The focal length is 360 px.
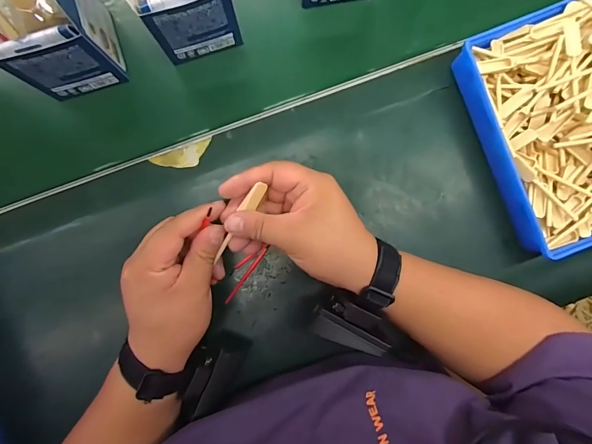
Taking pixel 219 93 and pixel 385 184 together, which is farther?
pixel 219 93

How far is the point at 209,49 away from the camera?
1.260 ft

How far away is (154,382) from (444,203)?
1.083 ft

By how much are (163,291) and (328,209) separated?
0.146 metres

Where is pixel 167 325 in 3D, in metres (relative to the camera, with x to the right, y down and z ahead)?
(-0.105, 0.085, 0.291)

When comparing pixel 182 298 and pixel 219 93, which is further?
pixel 219 93

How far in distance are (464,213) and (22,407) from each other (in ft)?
1.672

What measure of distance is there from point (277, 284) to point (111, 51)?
29.1cm

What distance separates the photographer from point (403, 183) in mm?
382

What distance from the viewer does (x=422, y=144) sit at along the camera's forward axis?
1.246 ft

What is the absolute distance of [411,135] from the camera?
0.380 meters

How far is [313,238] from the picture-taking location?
0.934ft

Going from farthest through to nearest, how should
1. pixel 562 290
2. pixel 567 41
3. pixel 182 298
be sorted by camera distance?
pixel 562 290, pixel 567 41, pixel 182 298

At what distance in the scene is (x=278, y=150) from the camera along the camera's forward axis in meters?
0.392

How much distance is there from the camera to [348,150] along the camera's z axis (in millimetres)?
384

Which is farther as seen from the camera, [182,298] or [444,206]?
[444,206]

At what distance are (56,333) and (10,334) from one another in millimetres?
39

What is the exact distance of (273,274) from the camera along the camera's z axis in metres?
0.387

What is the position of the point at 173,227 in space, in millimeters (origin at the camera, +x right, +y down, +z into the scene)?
(-96, 4, 281)

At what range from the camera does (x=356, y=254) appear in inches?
11.38

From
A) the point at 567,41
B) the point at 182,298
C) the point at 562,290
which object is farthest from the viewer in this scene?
the point at 562,290

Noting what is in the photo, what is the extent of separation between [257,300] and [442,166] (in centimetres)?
24.6

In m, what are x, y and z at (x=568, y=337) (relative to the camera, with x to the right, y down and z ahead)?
(0.224, 0.095, 0.295)
